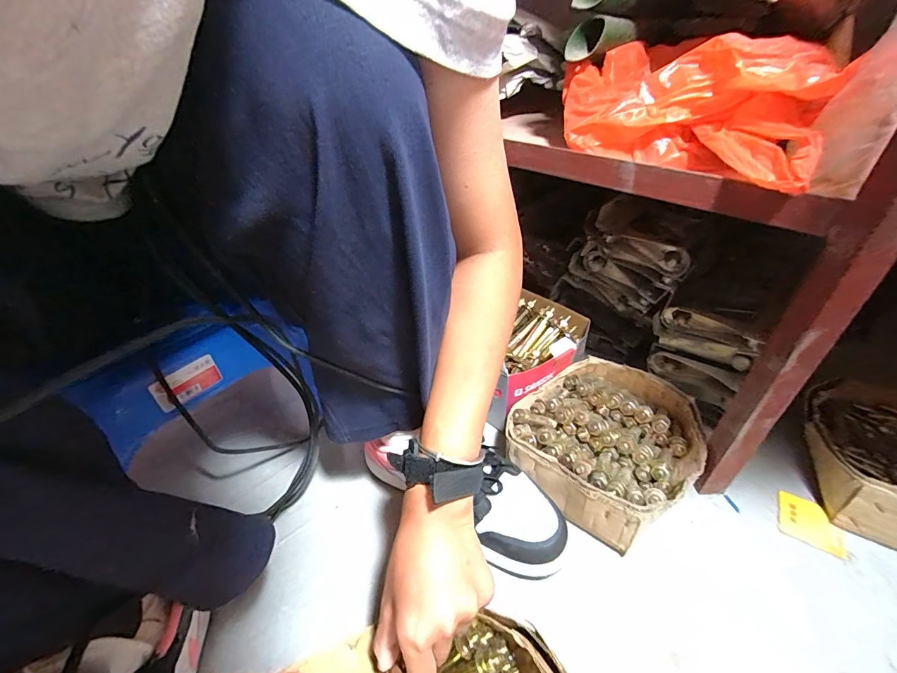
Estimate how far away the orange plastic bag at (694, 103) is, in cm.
37.7
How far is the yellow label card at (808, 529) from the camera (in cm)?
42.6
